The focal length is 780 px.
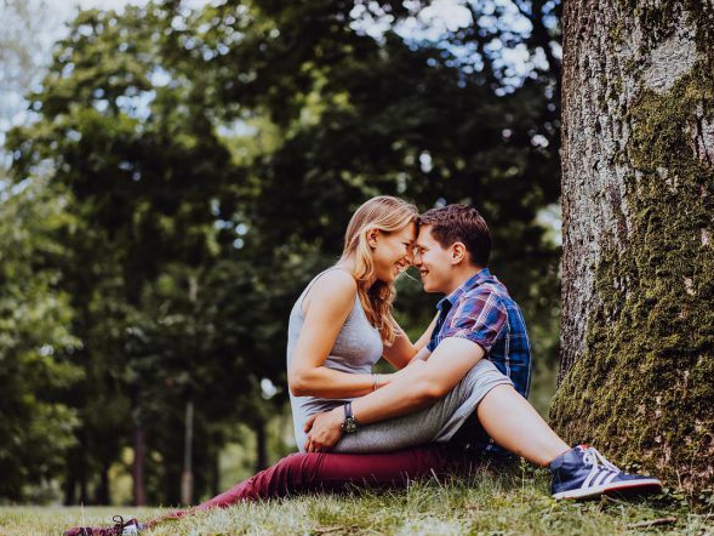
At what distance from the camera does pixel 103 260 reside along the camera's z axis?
69.0 feet

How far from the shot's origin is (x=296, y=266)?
1192 cm

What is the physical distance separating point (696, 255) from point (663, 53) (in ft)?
3.53

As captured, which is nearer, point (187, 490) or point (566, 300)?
point (566, 300)

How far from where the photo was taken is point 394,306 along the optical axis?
1175cm

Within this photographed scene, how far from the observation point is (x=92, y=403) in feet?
74.1

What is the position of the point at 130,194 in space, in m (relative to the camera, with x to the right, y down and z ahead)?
(-3.55, -1.15, 12.28)

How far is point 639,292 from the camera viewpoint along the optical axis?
382cm

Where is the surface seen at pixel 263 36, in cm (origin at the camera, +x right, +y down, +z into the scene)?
(-135, -335, 1136)

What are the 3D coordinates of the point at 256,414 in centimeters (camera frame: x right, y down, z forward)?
(-292, 424, 2264)

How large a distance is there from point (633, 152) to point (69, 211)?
17181 mm

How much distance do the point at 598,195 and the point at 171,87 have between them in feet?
35.0

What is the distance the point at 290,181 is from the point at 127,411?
12.8m

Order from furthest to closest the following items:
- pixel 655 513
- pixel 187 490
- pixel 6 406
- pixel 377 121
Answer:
1. pixel 187 490
2. pixel 6 406
3. pixel 377 121
4. pixel 655 513

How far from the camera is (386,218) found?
4.59 m

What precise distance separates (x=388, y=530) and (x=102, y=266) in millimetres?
19531

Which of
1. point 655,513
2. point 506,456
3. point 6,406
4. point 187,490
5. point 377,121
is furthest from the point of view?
point 187,490

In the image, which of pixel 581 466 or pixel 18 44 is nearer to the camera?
pixel 581 466

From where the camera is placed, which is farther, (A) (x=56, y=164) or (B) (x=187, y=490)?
(B) (x=187, y=490)

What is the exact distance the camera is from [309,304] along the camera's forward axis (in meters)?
4.36

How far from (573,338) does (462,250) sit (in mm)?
855

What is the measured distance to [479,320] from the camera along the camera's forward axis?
4.04 m

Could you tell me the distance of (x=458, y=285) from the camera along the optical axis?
4.65 metres
